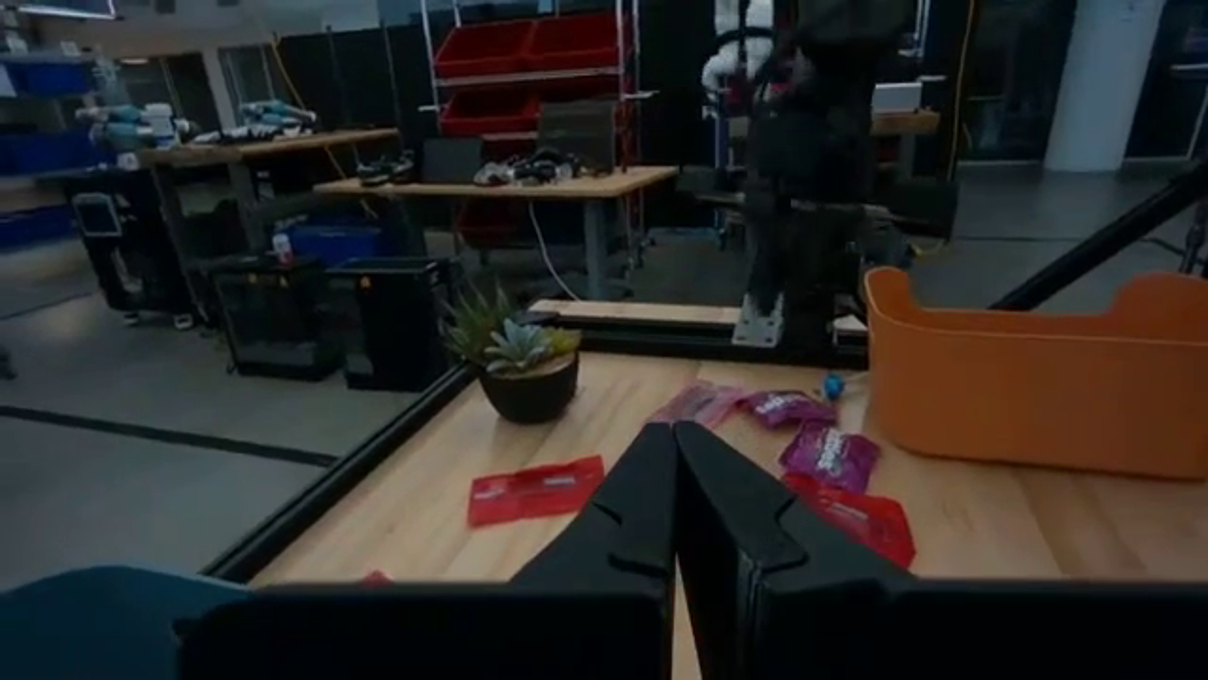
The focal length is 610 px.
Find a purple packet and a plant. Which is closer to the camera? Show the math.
Purple packet: pixel (827, 454), depth ≈ 50.1 cm
Plant: pixel (480, 314), depth ≈ 58.3 cm
Compare the depths: 50.1 < 58.3
Closer: purple packet
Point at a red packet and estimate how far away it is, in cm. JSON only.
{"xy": [538, 492], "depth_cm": 49.1}
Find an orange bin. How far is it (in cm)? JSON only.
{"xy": [1059, 390], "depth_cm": 44.3}
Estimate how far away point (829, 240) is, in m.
0.426
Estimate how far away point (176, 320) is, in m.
3.515
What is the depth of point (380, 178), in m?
3.175
